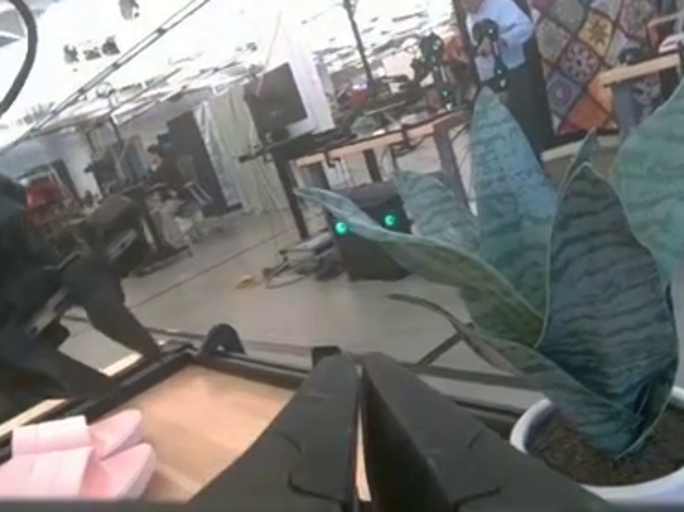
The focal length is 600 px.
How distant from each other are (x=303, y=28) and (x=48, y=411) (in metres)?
3.93

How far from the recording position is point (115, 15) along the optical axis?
15.955 ft

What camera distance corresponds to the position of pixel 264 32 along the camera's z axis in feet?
15.07

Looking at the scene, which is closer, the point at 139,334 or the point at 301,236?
the point at 139,334

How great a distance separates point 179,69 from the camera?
4878 millimetres

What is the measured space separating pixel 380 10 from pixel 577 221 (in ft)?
13.26

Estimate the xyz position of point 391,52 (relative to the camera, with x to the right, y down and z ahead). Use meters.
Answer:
(0.310, -1.293, 3.896)

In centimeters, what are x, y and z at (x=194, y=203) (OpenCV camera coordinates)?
(-126.3, -44.5, 506.8)

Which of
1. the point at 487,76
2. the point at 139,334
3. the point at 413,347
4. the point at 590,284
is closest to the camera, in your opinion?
the point at 590,284

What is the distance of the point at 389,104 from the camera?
3.89 meters

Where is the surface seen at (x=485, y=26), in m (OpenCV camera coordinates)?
(0.856, -1.374, 3.705)

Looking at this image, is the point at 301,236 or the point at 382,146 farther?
the point at 301,236

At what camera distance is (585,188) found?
0.602 feet

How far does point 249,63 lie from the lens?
4.73m

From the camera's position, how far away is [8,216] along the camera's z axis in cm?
32.5

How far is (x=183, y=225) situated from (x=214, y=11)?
5.686 ft

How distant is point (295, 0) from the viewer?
425.5 centimetres

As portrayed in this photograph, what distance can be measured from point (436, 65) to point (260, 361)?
340.4 cm

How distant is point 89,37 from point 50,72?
44.4 cm

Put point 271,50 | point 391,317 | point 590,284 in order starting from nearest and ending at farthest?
1. point 590,284
2. point 391,317
3. point 271,50

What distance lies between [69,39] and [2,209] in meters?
5.32

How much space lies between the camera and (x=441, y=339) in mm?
2785

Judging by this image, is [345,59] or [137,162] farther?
[137,162]
